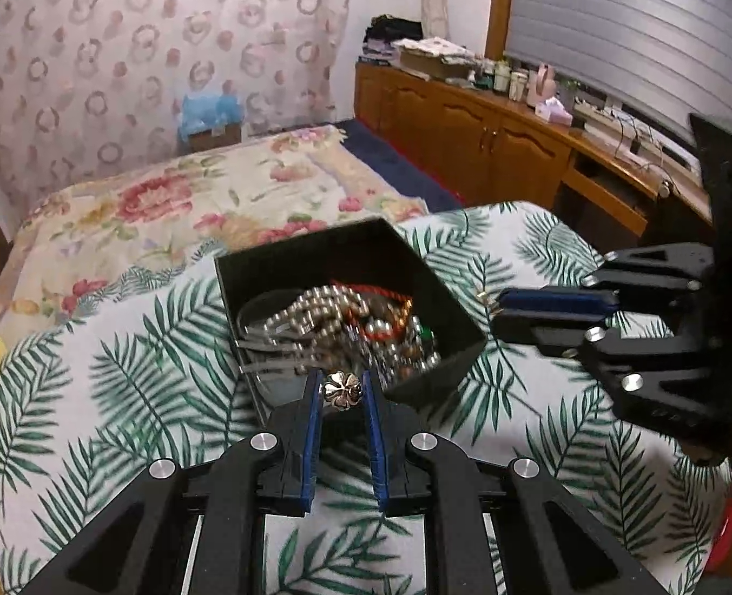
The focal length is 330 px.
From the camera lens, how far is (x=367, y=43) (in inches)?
66.48

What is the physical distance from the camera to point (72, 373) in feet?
0.587

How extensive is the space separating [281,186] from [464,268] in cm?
78.8

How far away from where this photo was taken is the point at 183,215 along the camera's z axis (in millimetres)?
804

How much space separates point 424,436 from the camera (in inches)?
3.25

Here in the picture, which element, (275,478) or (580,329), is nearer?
(275,478)

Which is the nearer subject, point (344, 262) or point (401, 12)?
point (344, 262)

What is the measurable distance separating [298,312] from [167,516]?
174mm

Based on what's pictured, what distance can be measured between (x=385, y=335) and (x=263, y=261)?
0.315 ft

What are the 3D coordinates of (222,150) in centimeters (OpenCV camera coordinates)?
(-54.0, -56.6, 109.9)

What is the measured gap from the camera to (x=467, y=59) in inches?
52.28

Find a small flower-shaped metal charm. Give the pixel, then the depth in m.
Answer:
(343, 390), 0.119 m

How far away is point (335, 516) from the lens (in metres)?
0.153

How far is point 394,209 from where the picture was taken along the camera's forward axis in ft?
2.899

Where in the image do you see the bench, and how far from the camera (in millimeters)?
[139, 387], 186 millimeters

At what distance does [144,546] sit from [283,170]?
3.649 feet

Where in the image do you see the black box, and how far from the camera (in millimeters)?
(444,306), 205 millimeters

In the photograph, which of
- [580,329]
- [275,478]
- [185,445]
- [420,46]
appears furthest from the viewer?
[420,46]

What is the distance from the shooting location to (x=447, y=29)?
151.1 centimetres

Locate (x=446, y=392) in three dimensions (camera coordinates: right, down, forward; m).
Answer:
(0.053, 0.061, 0.207)
